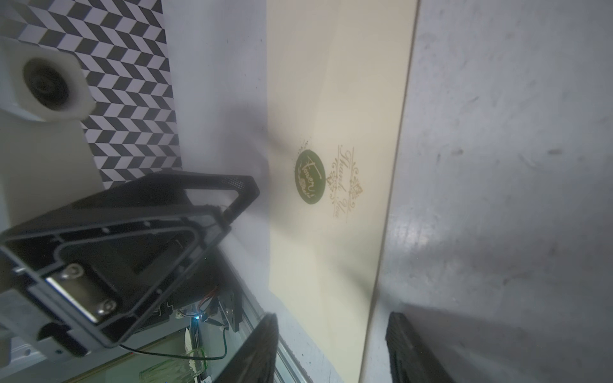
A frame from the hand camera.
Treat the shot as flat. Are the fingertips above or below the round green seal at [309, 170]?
below
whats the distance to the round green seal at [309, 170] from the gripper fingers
0.074 meters
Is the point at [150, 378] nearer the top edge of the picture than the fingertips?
no
